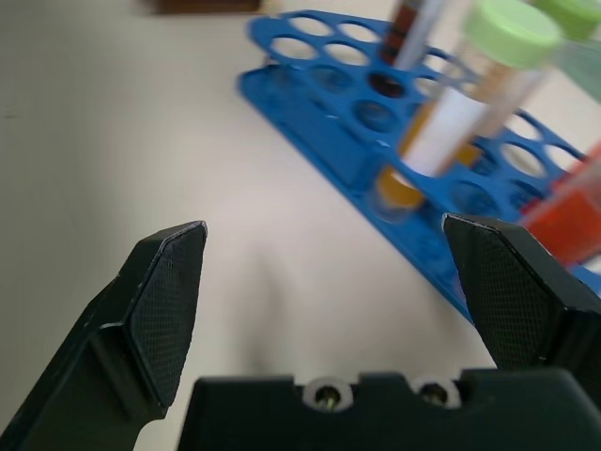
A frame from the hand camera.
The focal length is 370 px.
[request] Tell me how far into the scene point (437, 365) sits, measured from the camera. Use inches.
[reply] Maybe 6.9 inches.
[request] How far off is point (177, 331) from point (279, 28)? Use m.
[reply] approx 0.210 metres
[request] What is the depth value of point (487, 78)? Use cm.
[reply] It's roughly 14.5 centimetres from the lens.
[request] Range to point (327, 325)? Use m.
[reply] About 0.173 metres from the camera.
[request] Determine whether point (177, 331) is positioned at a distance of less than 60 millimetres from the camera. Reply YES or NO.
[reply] NO.
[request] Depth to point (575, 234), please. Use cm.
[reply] 14.8 centimetres from the camera.
